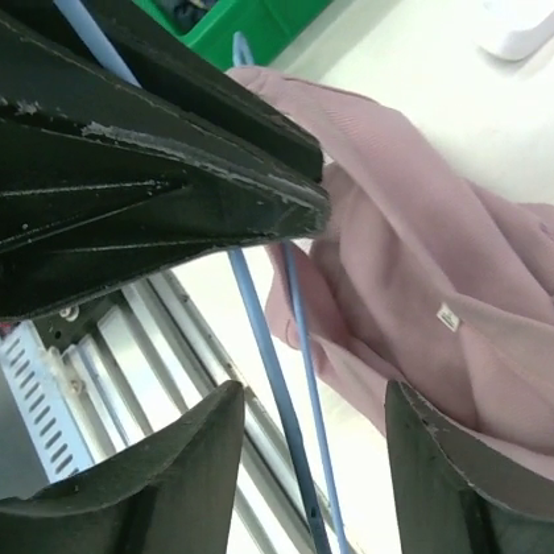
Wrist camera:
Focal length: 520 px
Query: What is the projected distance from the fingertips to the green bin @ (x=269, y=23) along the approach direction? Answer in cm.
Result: 27
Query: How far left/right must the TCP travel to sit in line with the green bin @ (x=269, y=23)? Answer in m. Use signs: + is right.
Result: -0.03
